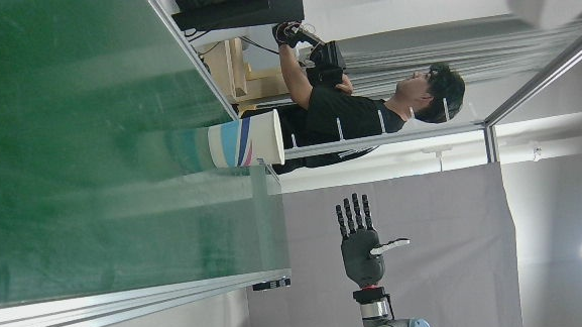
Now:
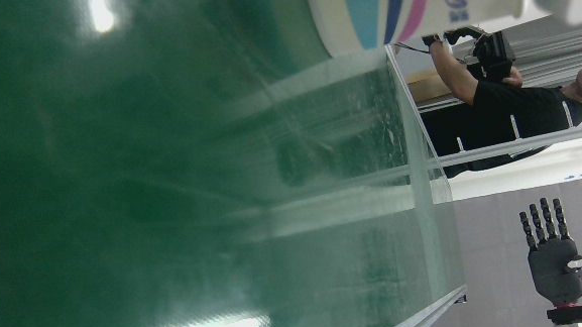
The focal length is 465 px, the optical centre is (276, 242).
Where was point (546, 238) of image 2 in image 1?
[355, 229]
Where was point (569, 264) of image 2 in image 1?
[371, 252]
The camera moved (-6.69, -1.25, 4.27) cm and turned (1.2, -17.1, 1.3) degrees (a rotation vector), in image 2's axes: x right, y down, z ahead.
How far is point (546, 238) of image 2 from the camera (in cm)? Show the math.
Match in image 1: (355, 229)
Lens distortion: small
With the camera's turn undone = (355, 229) rotated by (-1.2, 17.1, -1.3) degrees = (510, 234)
Parallax in x = 510 − 546 = -36 px
Pixels from centre = 510 − 276 = 234 px
Depth = (focal length × move right − pixels from centre × move ahead) ÷ parallax = (465 × (-6.69) − 234 × 4.27) ÷ (-36) = (-3110.85 − 999.18) ÷ (-36) = -4110.03 ÷ (-36) = 114.2 cm
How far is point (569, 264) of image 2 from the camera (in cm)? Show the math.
Match in image 1: (371, 252)
Lens distortion: small
With the camera's turn undone = (371, 252) rotated by (-1.2, 17.1, -1.3) degrees = (530, 259)
Parallax in x = 530 − 569 = -39 px
Pixels from centre = 530 − 276 = 254 px
Depth = (focal length × move right − pixels from centre × move ahead) ÷ parallax = (465 × (-6.69) − 254 × 4.27) ÷ (-39) = (-3110.85 − 1084.58) ÷ (-39) = -4195.43 ÷ (-39) = 107.6 cm
